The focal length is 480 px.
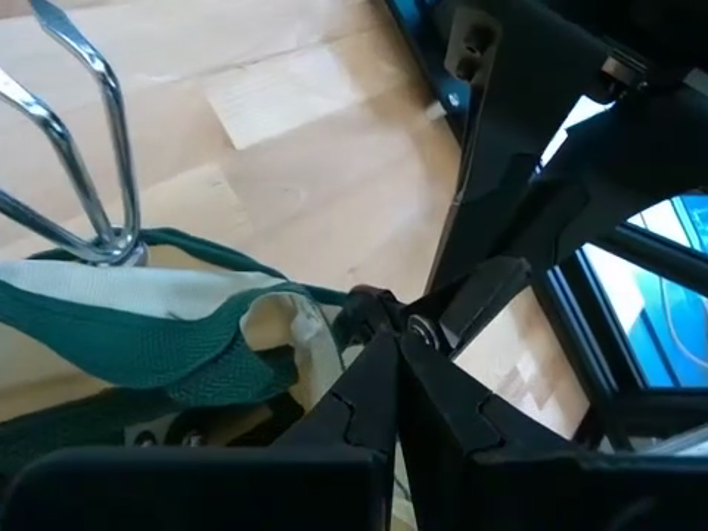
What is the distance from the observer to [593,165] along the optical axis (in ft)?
0.372

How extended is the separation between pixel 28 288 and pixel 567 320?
0.396 m

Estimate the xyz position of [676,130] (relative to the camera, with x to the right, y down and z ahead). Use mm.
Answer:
(71, -30, 106)

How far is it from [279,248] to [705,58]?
215 mm

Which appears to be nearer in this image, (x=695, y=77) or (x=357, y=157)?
(x=695, y=77)

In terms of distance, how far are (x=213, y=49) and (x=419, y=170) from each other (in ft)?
0.553

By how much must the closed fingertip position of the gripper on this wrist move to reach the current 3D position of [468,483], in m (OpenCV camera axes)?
(0.005, 0.007, -0.051)

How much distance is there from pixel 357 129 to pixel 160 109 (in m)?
0.136

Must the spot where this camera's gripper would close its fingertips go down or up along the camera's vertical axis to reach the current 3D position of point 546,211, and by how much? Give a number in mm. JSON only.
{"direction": "up", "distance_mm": 34}

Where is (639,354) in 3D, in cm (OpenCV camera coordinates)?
(26.9, 8.4, 45.0)

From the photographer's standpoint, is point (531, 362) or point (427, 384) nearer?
point (427, 384)

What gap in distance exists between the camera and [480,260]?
0.124 metres

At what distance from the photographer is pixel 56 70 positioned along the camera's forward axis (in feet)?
0.741

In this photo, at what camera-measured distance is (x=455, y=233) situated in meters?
0.123

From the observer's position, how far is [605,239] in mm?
356

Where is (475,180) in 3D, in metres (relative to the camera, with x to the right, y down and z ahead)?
(0.029, -0.020, 0.115)

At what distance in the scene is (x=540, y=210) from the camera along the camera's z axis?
0.391 feet

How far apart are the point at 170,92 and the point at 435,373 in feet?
0.782

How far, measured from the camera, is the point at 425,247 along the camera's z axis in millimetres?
353

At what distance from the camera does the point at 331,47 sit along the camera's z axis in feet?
1.110

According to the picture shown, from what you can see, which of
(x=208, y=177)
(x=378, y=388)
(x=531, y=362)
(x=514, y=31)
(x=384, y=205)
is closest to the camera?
(x=378, y=388)

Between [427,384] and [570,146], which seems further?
[570,146]

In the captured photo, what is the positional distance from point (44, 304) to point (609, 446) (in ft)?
1.481

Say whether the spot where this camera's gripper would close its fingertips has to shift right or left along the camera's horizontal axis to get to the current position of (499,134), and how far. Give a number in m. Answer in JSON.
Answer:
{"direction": "right", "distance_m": 0.024}

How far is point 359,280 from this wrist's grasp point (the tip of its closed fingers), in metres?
0.199

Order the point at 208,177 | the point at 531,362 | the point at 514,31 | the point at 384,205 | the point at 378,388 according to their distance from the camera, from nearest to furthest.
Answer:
the point at 378,388, the point at 514,31, the point at 208,177, the point at 384,205, the point at 531,362

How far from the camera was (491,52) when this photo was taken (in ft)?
0.348
